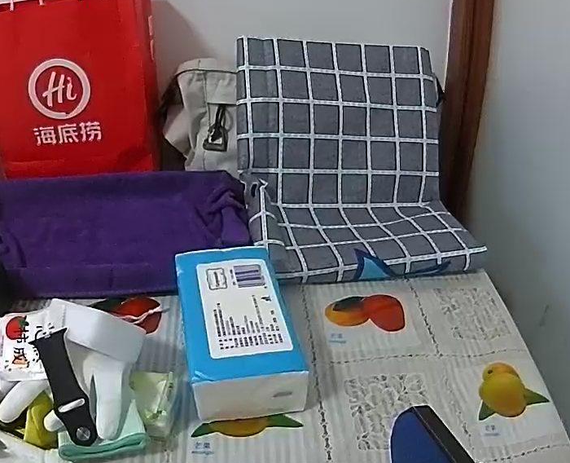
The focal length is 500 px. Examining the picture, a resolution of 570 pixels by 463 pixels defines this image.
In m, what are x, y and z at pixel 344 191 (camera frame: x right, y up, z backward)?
(0.076, 0.051, -0.632)

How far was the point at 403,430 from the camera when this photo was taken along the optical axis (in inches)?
4.25

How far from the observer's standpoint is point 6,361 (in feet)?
1.117

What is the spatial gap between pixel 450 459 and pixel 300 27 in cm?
72.5

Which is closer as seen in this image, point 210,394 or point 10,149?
point 210,394

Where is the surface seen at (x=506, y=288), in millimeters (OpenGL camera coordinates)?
(351, -81, -727)

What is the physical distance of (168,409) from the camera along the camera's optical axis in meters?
0.356

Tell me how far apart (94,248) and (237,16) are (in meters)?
0.401

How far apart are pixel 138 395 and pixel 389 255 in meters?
0.302

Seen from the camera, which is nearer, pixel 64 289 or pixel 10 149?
pixel 64 289

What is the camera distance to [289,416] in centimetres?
39.0

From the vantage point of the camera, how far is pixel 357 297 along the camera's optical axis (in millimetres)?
521

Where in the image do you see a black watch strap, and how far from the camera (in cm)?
(67, 385), 33.0 cm

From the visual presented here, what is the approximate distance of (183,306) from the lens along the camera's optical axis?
409 mm

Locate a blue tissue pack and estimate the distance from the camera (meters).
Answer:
[243, 328], 0.389 meters

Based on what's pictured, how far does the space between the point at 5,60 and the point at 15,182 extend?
17.2cm

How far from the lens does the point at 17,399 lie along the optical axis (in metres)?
0.325

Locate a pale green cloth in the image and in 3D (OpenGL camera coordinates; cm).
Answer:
[153,402], at (-9.8, -13.1, -35.8)

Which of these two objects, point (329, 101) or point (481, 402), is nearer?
point (481, 402)

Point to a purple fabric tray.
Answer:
(104, 229)

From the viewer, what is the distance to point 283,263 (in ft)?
1.694
